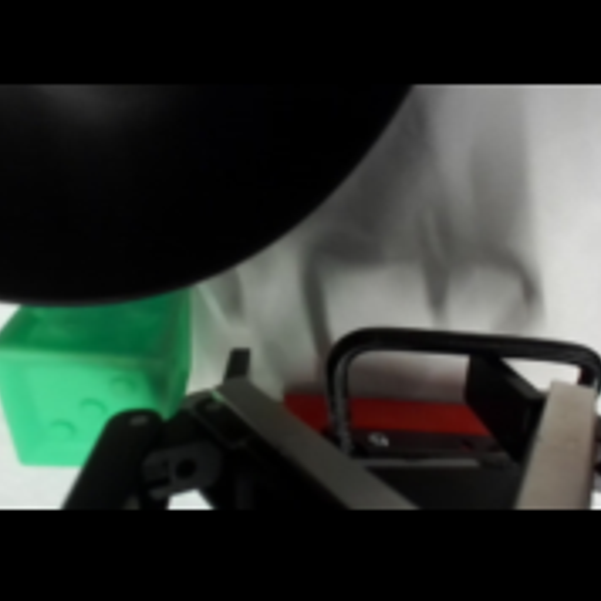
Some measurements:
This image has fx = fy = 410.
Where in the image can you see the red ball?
I can't see the red ball here.
Do you see a green cube anywhere?
yes
